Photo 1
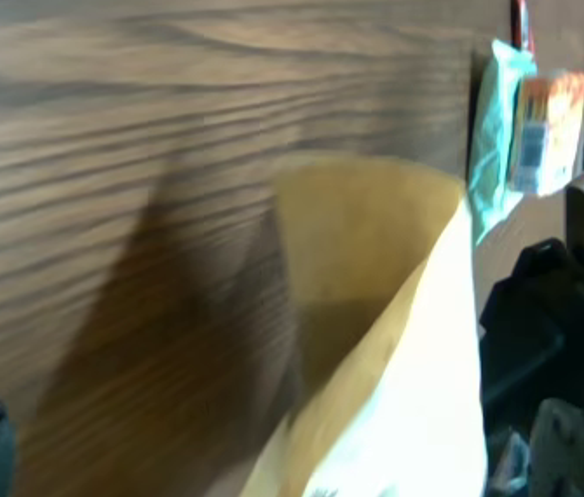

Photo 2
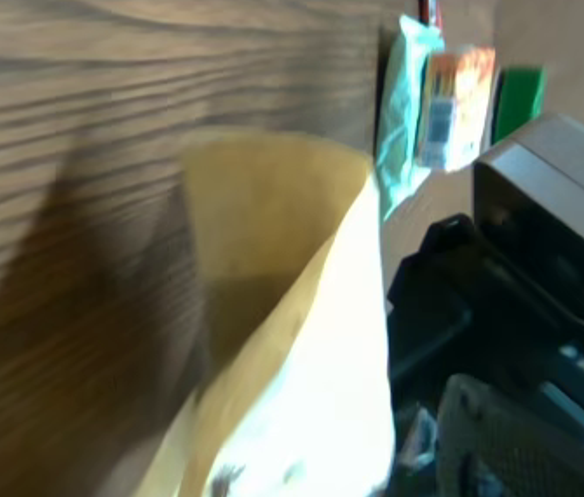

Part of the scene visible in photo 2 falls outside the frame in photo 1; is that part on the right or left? right
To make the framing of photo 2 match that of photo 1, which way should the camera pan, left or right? left
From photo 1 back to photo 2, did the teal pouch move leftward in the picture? yes
